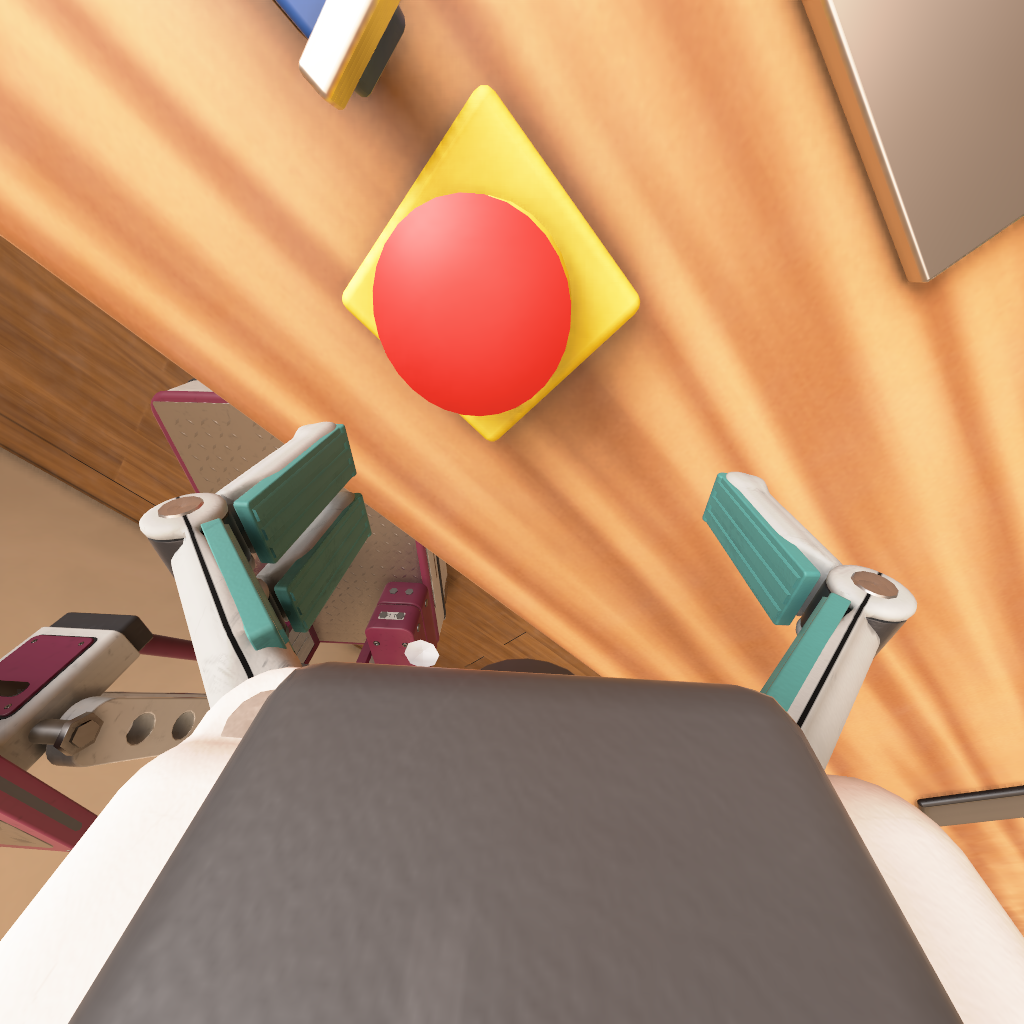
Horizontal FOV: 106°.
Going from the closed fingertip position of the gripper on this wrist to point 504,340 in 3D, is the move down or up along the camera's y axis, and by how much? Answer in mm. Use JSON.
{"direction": "up", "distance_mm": 43}

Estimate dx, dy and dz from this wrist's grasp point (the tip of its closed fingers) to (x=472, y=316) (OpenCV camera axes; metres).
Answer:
(-0.018, -0.048, -0.023)

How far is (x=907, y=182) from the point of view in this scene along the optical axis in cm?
13.7

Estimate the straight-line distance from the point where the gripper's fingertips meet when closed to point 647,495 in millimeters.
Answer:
121

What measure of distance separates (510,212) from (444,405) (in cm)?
5.7

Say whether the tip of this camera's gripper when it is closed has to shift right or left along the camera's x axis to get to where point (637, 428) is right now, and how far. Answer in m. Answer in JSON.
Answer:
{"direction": "right", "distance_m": 0.061}

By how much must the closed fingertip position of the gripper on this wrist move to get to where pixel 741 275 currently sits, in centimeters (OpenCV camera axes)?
(9.2, -9.4, 3.2)

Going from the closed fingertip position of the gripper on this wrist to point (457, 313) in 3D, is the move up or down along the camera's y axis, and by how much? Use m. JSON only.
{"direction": "up", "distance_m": 0.049}

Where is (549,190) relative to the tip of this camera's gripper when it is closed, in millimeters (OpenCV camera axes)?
(6, -104, 0)

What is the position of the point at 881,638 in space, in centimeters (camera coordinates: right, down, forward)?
(7.7, 2.6, 7.9)

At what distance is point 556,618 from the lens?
0.966ft

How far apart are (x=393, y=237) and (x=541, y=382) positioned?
5.7 centimetres

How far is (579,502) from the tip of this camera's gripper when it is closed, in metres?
0.107

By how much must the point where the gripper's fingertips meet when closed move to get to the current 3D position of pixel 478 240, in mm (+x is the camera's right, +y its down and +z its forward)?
(-15, -64, -32)

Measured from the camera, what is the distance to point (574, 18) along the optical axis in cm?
12.7

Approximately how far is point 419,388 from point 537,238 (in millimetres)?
55

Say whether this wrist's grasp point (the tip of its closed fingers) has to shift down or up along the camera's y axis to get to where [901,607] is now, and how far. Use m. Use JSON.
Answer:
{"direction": "down", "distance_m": 0.027}

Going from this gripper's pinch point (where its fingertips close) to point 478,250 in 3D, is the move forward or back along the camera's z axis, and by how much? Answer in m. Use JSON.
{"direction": "back", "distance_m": 0.031}

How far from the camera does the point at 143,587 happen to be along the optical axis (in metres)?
1.203

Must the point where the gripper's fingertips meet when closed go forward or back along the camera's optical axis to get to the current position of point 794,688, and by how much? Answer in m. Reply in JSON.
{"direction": "back", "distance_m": 0.070}
